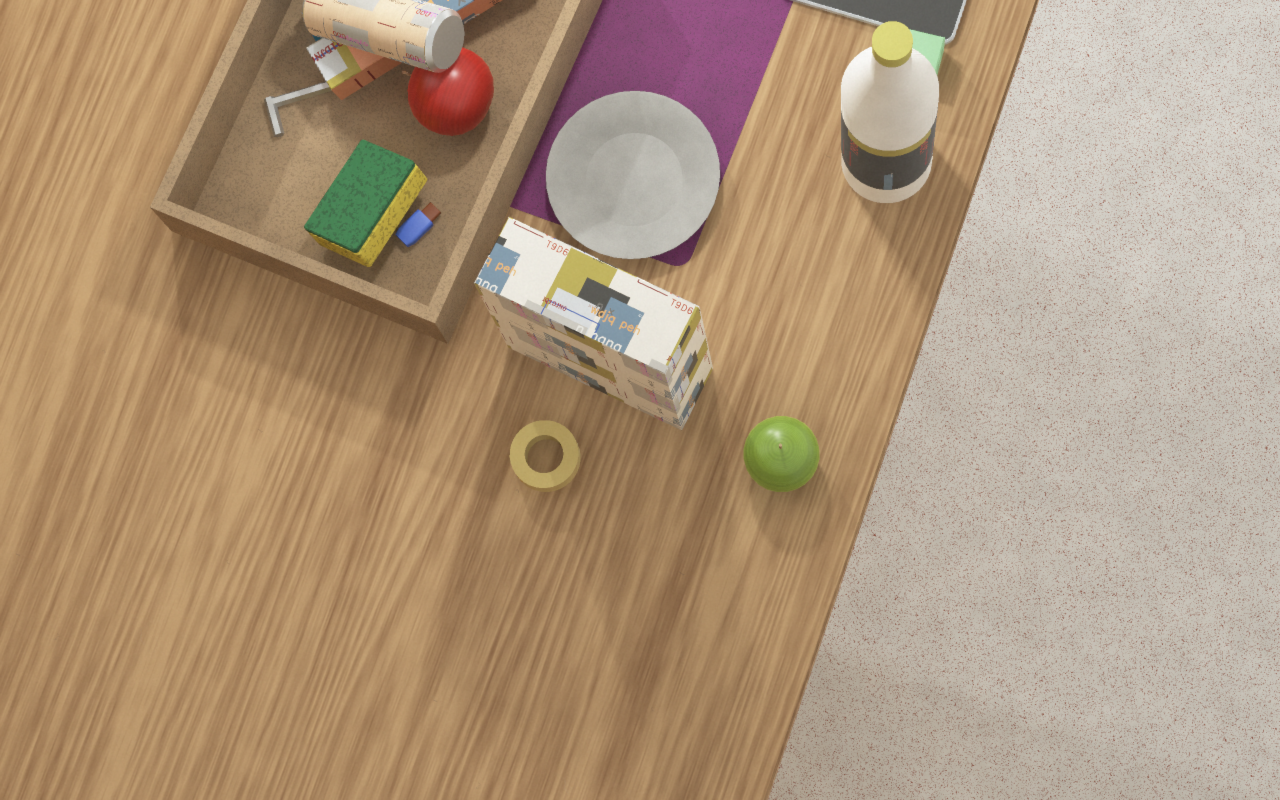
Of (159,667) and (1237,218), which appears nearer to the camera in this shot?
(159,667)

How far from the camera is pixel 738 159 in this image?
232.1 cm

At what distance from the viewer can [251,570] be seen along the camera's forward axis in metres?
2.28

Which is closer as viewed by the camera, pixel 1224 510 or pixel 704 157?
pixel 704 157

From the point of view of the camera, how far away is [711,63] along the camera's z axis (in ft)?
7.68

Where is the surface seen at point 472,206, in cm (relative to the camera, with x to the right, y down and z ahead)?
(-14.2, -16.4, 232.6)

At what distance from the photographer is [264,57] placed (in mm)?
2365

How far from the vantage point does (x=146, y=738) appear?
7.406 feet

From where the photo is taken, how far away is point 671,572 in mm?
2254

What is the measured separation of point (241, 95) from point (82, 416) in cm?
30.4

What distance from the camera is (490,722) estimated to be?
2239mm

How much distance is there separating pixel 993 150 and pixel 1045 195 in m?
0.08

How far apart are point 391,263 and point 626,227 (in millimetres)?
201

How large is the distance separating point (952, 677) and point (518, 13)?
97.7 cm

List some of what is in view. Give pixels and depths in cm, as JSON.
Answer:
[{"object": "plug", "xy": [417, 225], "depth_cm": 231.7}, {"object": "can", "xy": [390, 29], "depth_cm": 224.7}]

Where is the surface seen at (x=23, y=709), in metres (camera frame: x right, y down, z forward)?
(-0.508, 0.255, 2.270)

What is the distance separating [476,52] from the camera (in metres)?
2.35
